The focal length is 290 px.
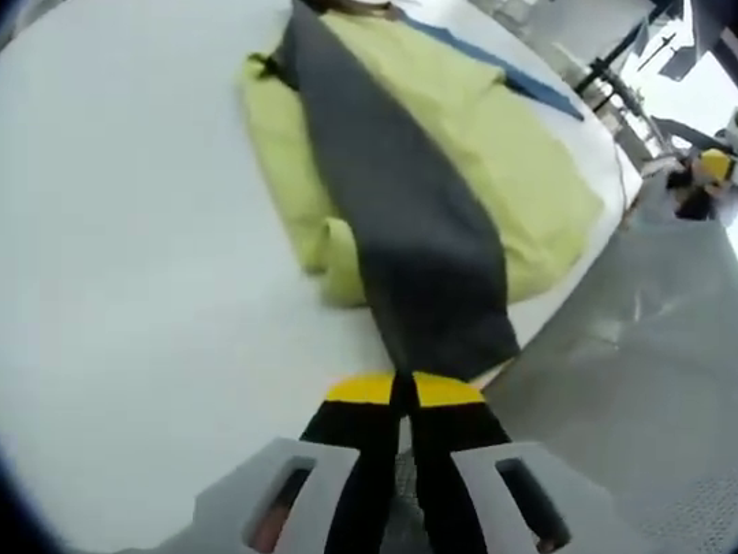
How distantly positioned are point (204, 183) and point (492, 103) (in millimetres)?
300

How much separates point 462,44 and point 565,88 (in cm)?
42.0

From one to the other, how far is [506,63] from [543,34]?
5.05m

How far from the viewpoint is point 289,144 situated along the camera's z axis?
15.1cm

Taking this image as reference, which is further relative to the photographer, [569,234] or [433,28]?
[433,28]

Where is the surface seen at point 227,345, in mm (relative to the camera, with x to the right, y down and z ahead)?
(-61, 30, 111)

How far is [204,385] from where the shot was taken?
10.2 centimetres

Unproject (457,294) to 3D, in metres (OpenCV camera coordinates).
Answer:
(0.043, 0.009, 0.139)

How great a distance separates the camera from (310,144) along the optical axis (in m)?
0.15

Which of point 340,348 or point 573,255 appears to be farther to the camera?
point 573,255

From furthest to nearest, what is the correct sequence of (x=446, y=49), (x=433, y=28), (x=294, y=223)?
(x=433, y=28) > (x=446, y=49) > (x=294, y=223)

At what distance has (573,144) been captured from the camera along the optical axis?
326 millimetres

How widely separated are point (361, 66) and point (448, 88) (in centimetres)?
9.7

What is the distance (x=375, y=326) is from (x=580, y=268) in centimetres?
20.0

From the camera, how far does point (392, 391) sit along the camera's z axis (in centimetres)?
9.7

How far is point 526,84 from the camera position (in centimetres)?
35.4

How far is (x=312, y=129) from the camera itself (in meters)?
0.16

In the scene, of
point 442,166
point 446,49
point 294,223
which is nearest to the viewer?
point 294,223

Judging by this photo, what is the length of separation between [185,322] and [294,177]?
0.301ft

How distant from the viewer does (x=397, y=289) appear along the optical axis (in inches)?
4.98

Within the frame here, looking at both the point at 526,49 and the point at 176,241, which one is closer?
the point at 176,241

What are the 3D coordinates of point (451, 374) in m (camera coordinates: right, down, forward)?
(0.039, 0.048, 0.133)

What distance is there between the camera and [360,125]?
0.16 m
